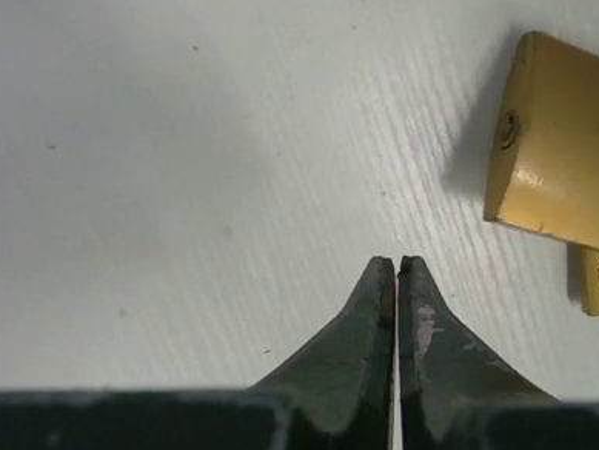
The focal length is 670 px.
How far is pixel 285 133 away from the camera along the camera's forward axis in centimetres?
22.3

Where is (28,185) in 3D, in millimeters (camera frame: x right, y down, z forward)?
(-82, -13, 219)

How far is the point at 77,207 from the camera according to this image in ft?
0.73

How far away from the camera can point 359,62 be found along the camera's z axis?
8.61 inches

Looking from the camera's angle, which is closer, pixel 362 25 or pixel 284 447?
pixel 284 447

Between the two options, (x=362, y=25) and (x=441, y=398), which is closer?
(x=441, y=398)

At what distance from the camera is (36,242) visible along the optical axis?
224 millimetres

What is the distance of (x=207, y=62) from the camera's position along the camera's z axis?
8.42 inches

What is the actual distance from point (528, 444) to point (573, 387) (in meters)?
0.26

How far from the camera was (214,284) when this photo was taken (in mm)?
234

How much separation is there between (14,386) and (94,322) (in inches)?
1.28

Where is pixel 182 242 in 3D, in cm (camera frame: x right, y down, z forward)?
(-3.7, 0.5, 22.9)

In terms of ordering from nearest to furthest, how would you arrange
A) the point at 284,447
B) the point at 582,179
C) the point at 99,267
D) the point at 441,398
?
the point at 284,447 < the point at 441,398 < the point at 582,179 < the point at 99,267

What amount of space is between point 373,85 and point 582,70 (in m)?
0.07

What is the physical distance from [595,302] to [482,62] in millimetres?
100

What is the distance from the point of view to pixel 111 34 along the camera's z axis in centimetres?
20.9

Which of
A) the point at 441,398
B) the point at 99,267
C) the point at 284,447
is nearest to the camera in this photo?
the point at 284,447

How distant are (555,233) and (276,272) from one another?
0.318ft

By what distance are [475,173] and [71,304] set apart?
0.14 metres

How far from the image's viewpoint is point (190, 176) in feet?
0.73

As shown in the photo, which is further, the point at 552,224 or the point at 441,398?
the point at 552,224

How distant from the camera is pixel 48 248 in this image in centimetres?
22.5

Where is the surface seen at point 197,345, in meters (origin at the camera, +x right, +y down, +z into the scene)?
(-0.034, 0.041, 0.240)
